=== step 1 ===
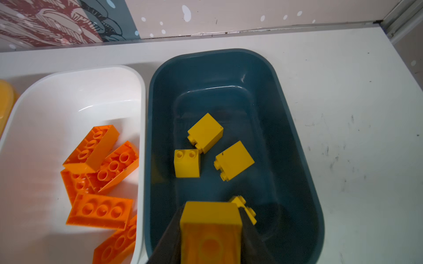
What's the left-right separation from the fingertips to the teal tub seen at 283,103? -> 88 mm to the right
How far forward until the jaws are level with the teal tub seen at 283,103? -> 108 mm
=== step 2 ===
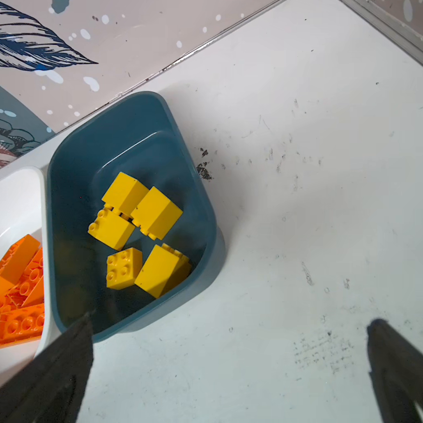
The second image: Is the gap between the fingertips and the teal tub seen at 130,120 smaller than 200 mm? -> no
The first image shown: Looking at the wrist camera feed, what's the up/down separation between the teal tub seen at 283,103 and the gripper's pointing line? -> 34 mm up
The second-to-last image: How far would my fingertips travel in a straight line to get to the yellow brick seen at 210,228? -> 20 mm
